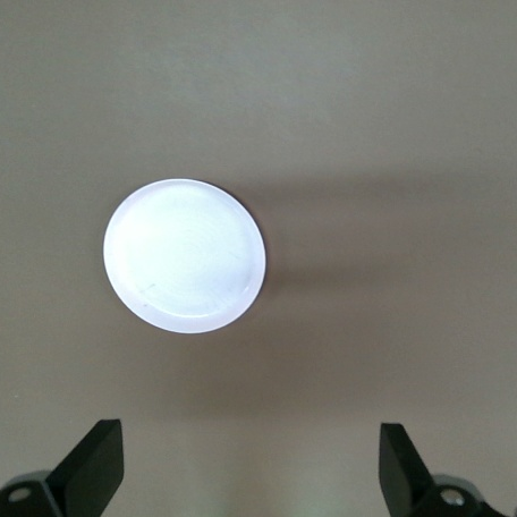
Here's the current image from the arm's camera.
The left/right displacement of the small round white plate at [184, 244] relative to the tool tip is 103 mm left.
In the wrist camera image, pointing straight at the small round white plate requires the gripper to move up.
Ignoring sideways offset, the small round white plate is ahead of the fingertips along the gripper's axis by 363 mm.
